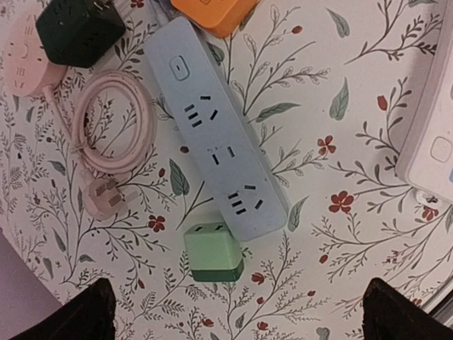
### To slide the grey power strip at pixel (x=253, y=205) toward the dark green cube adapter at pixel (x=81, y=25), which way do I push it, right or left, from the camera's view?
Left.

### Sweeping your gaze down the frame from its upper edge, which would you notice first, the dark green cube adapter or the grey power strip?
The dark green cube adapter.

### In a horizontally flipped copy of this photo, which side would the grey power strip be on compared with the dark green cube adapter, right or left?
Left.

### Measuring in pixels up from the bottom edge of the photo, is the grey power strip at a greater height than the dark green cube adapter?
No.

